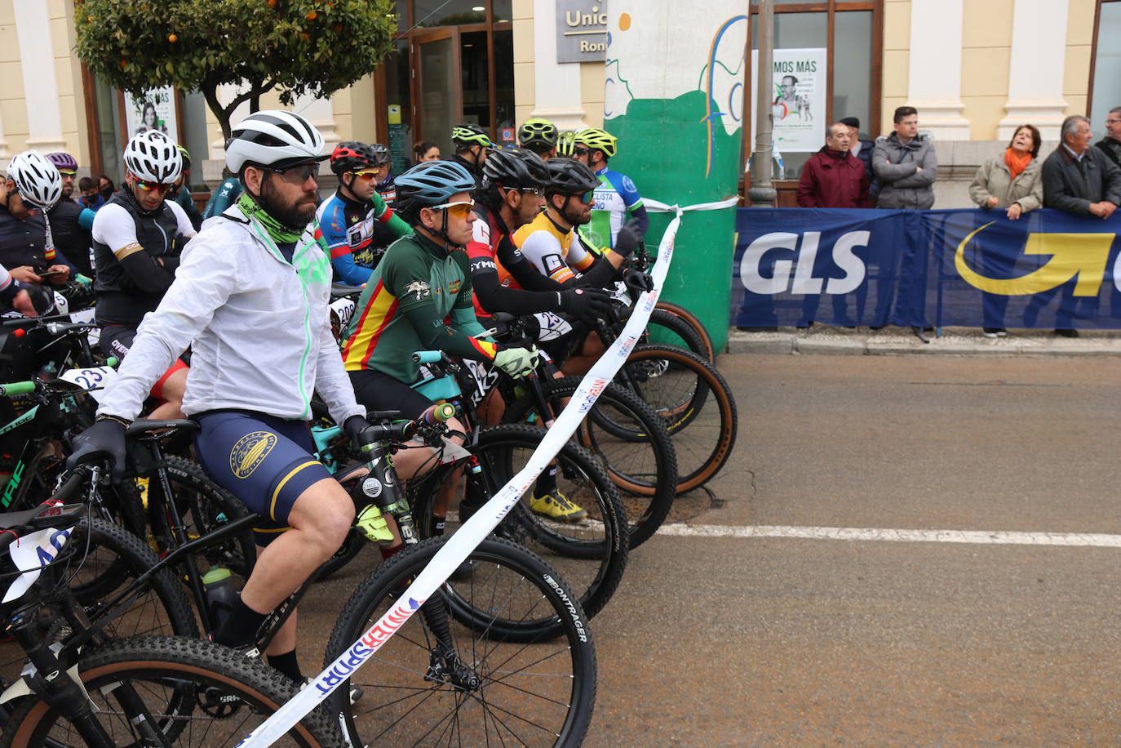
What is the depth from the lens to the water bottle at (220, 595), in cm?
321.7
